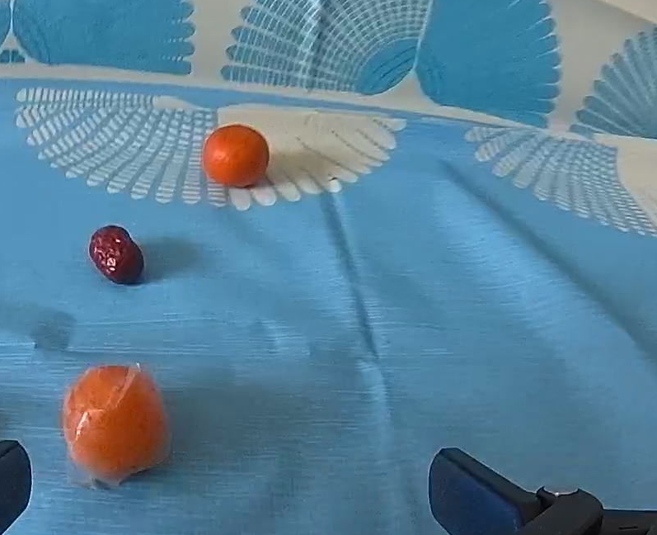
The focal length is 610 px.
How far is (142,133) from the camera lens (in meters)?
0.380

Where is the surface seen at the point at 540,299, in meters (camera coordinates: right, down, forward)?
(0.110, 0.015, 0.308)

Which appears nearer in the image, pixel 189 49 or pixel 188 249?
pixel 188 249

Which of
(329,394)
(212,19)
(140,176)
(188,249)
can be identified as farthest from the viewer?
(212,19)

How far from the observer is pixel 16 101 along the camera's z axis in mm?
388

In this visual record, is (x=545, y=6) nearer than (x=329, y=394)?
No

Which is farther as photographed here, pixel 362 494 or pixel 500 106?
pixel 500 106

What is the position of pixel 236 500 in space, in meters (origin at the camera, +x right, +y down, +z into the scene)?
(-0.030, 0.080, 0.200)

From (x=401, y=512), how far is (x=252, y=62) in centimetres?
33.7

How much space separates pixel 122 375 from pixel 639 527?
165 millimetres

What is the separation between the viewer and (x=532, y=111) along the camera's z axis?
0.493 meters

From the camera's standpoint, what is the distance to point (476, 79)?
18.53 inches

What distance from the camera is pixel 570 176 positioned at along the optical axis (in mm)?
429

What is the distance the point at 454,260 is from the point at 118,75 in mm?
272

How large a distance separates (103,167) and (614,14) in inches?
16.84

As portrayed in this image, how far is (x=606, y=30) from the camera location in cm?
46.5

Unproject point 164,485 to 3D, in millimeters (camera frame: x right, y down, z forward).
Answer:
(-55, 75, 199)

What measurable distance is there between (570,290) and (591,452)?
101mm

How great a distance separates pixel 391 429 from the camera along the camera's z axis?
0.235 meters

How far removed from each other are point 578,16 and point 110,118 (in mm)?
377

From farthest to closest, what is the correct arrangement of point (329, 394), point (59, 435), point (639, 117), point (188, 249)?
point (639, 117)
point (188, 249)
point (329, 394)
point (59, 435)

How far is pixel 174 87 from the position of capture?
0.427 meters

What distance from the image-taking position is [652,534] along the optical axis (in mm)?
75
